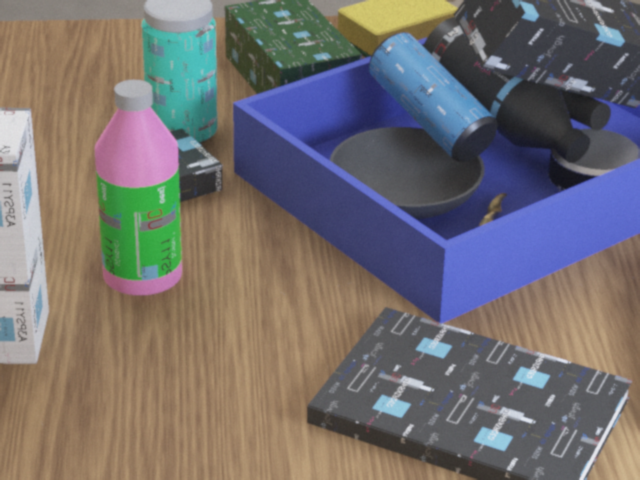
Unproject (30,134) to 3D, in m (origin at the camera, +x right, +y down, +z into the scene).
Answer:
(-0.222, -0.081, 1.245)

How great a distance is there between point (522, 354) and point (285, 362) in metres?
0.189

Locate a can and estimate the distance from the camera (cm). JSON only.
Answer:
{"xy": [432, 97], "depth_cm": 147.7}

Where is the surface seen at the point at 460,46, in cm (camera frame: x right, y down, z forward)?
(13.4, -18.4, 154.6)

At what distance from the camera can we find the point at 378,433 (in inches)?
47.51

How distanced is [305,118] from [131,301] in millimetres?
294

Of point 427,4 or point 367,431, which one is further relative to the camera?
point 427,4

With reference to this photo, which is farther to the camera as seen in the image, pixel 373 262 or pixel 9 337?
pixel 373 262

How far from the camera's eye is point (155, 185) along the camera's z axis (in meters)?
1.317

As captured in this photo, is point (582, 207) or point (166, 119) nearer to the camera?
point (582, 207)

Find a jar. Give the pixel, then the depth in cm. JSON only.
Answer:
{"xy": [181, 64], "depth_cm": 152.4}

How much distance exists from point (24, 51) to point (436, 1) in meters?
0.452

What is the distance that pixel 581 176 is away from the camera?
148.9 centimetres

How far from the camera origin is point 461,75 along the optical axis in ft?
5.046

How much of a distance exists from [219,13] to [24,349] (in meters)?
2.537

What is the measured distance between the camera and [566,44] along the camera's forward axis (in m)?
1.462

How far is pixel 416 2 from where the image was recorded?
1780mm

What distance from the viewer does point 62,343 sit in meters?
1.313

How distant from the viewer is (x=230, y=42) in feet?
5.633
